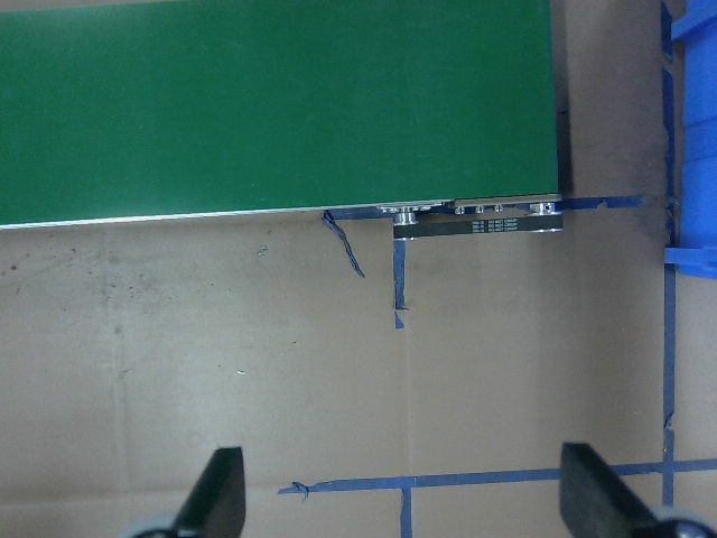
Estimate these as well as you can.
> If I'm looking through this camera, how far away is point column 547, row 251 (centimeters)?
45.5
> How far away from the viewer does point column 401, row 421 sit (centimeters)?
46.2
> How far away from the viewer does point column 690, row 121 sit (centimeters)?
43.6
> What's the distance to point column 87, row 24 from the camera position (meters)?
0.367
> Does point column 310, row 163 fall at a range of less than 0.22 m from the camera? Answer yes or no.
No
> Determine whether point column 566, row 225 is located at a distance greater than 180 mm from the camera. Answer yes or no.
Yes
